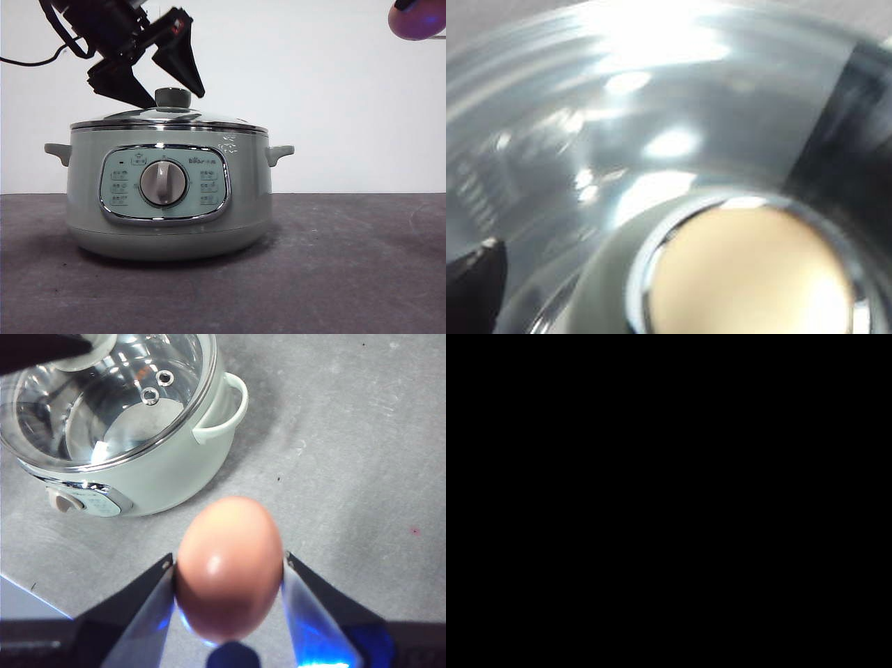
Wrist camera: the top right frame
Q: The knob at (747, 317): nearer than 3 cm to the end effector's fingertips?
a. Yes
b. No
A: a. Yes
